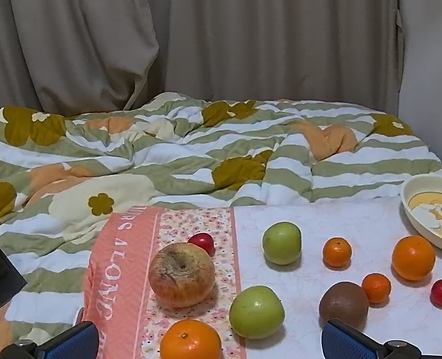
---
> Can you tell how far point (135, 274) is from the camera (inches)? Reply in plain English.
17 in.
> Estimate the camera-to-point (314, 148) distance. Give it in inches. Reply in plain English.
Roughly 41 in from the viewpoint.
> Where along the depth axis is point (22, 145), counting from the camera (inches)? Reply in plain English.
Close to 42 in.
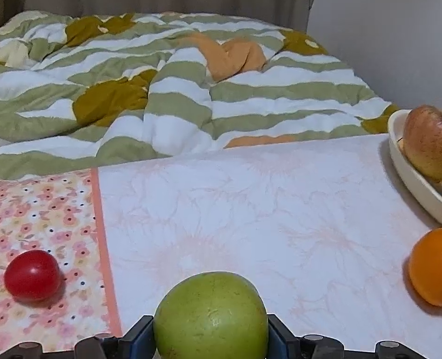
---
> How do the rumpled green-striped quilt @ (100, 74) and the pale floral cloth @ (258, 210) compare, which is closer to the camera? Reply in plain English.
Going with the pale floral cloth.
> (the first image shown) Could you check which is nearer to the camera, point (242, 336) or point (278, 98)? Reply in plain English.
Point (242, 336), I think.
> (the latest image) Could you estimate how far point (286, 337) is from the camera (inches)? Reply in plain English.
Its depth is about 4 in.
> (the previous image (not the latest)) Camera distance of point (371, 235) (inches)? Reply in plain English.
Around 18 in.
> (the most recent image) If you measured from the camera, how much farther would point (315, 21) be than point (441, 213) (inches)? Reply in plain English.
40 in, approximately.
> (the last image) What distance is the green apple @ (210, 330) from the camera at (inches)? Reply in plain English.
That's 5 in.
